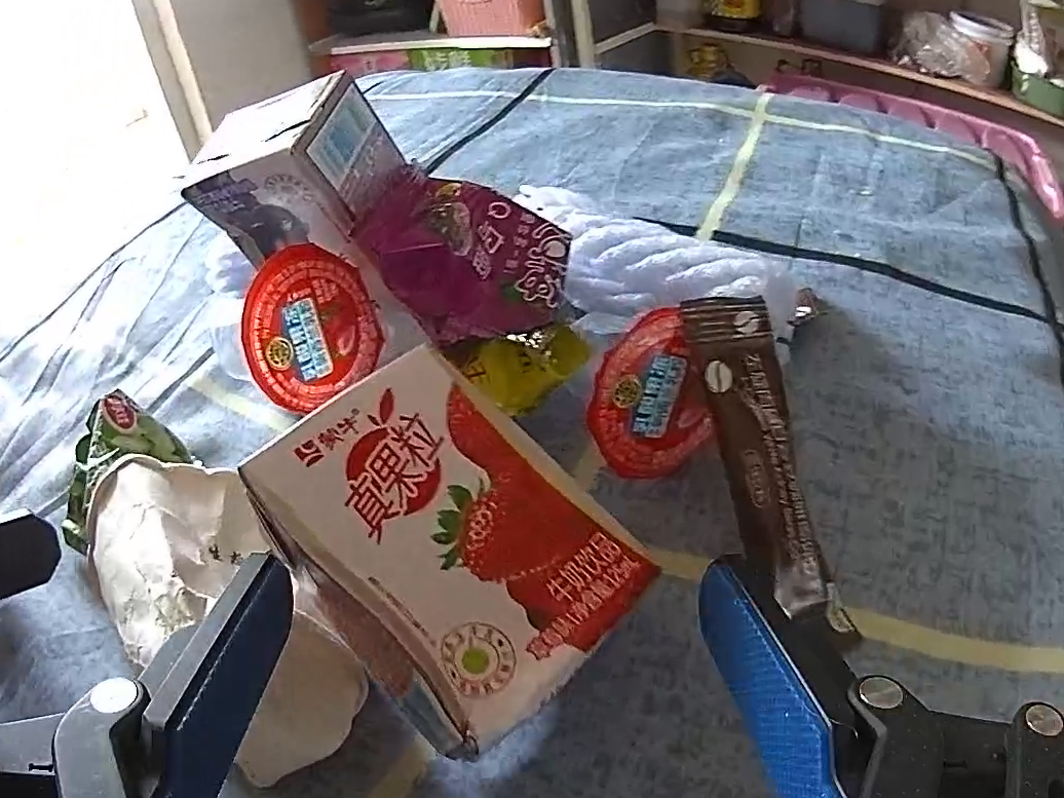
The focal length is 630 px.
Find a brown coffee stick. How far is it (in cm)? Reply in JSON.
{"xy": [763, 450], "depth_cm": 13.8}
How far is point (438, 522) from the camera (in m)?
0.12
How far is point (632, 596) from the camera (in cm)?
11.3
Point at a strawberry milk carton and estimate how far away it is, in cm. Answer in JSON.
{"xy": [455, 544], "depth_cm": 11.6}
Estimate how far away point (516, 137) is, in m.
0.37
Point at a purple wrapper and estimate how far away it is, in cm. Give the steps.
Location: (486, 254)
Opposite edges: (367, 208), (554, 319)
Size in pixels = √((554 - 367)² + (319 - 208)²) = 217 px
Physical size ≈ 6.0 cm
Distance from the camera = focal length · physical size / size in pixels = 630 · 6.0 / 217 = 17.4 cm
